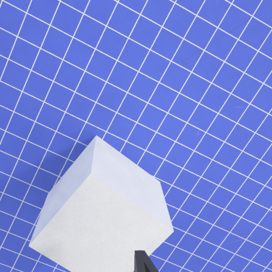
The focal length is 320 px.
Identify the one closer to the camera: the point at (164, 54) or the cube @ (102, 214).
cube @ (102, 214)

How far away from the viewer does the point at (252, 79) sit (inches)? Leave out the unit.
6.0

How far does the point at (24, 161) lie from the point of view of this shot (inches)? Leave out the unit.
6.3

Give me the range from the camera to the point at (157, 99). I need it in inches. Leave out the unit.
6.0

